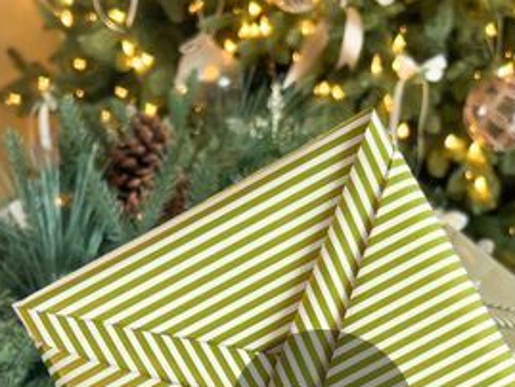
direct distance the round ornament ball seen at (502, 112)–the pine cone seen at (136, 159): 35 centimetres
